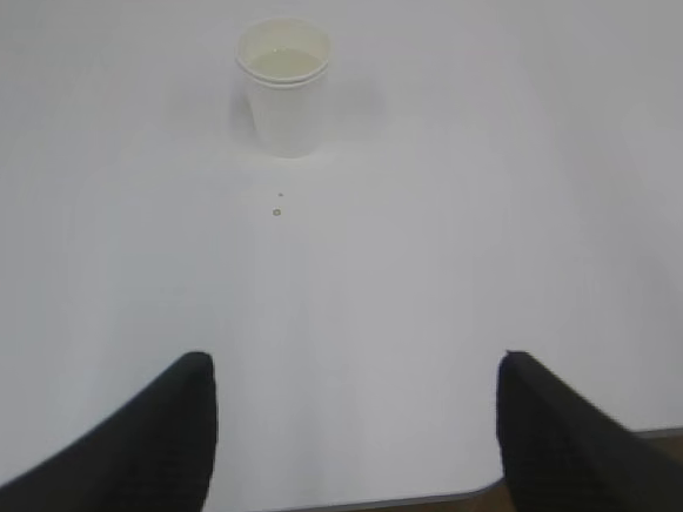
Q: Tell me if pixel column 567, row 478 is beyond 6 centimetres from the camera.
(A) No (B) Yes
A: (B)
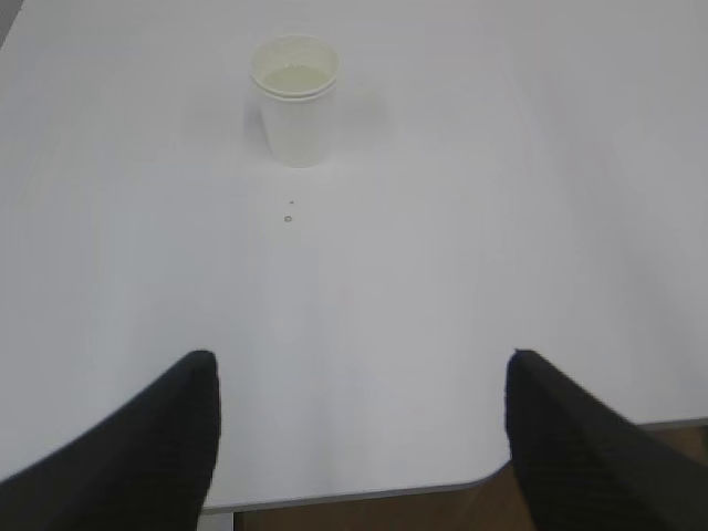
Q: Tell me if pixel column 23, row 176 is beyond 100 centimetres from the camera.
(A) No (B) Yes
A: (A)
